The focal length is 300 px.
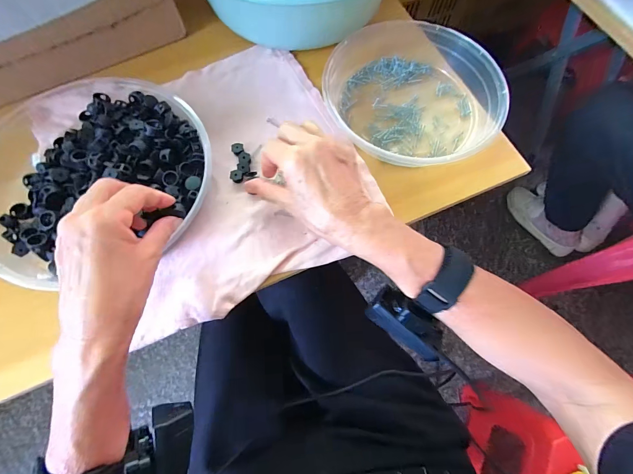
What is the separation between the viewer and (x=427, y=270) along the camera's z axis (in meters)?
0.242

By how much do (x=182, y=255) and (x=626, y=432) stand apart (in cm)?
36.6

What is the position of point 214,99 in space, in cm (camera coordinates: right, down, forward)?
(-12.6, -17.0, 36.7)

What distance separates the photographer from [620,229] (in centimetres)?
75.1

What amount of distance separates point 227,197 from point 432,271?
0.224 metres

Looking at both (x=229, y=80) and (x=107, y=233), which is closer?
(x=107, y=233)

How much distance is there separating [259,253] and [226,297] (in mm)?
55

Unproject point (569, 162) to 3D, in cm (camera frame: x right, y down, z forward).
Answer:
(63.0, -18.6, 74.2)

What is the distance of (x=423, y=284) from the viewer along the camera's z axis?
0.804 feet

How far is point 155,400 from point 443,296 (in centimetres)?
78.3

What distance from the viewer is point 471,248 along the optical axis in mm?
882

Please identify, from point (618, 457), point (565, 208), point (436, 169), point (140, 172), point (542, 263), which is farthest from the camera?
point (542, 263)

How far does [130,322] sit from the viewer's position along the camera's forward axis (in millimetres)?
211

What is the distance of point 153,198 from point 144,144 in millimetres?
87

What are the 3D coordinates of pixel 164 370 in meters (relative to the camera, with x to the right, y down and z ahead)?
(-0.385, 0.338, 0.753)

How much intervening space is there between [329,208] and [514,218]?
2.903 ft

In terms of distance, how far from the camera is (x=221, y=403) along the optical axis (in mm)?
368

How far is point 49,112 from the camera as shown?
355mm

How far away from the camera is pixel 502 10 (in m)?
0.809

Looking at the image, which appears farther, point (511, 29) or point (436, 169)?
point (511, 29)

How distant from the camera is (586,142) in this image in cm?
68.4

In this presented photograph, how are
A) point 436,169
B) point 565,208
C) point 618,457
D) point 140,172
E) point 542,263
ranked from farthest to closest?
point 542,263 → point 565,208 → point 436,169 → point 140,172 → point 618,457

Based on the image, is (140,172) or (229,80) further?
(229,80)
